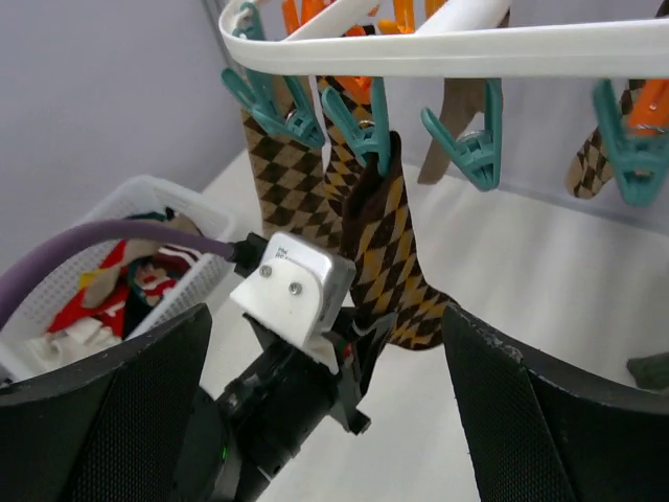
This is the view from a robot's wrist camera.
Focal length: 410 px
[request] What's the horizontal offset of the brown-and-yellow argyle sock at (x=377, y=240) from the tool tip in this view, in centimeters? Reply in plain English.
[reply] The TCP must translate sideways to align with the brown-and-yellow argyle sock at (x=377, y=240), by 3.2 cm right.
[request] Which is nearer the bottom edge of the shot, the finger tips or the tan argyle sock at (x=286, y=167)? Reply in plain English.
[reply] The finger tips are closer to the bottom edge than the tan argyle sock at (x=286, y=167).
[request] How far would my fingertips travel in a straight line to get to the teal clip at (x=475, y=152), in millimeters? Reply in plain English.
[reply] The separation between the fingertips and the teal clip at (x=475, y=152) measures 109 mm.
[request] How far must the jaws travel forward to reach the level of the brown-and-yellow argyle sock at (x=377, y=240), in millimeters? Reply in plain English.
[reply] Only counting the approach direction, the brown-and-yellow argyle sock at (x=377, y=240) is forward of the fingertip plane by 100 mm.
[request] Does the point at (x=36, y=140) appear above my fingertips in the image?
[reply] Yes.
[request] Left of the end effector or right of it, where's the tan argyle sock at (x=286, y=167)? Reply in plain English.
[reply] To bring the tool in line with the tan argyle sock at (x=286, y=167), nudge it left.
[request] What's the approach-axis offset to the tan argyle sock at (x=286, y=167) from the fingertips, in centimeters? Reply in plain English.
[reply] Moving straight along its axis, the tool tip reaches the level of the tan argyle sock at (x=286, y=167) after 25.3 cm.
